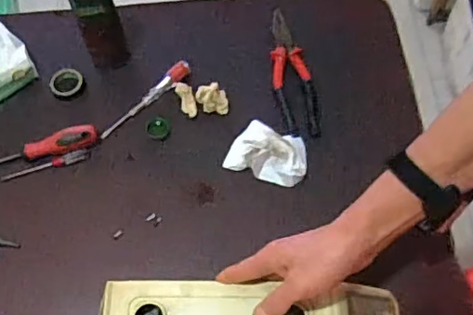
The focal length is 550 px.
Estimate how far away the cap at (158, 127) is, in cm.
77.0
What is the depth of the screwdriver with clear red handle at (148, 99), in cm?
79.7
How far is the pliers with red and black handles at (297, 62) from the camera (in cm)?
78.3
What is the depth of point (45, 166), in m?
0.749
